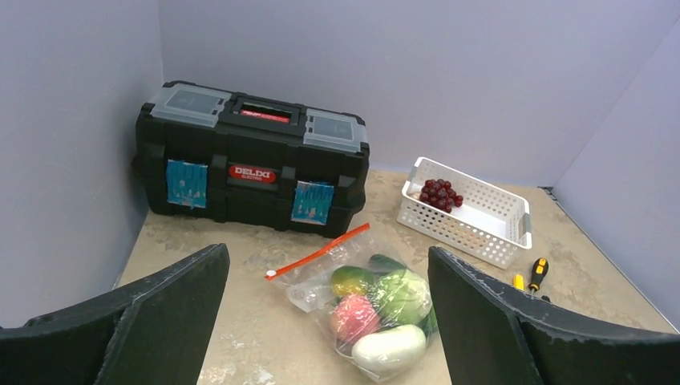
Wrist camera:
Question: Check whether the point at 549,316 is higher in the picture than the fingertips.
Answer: no

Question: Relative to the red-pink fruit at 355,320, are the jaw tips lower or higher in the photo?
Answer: higher

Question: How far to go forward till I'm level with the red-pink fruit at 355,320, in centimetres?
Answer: 12.3 centimetres

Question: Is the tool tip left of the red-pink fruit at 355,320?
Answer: yes

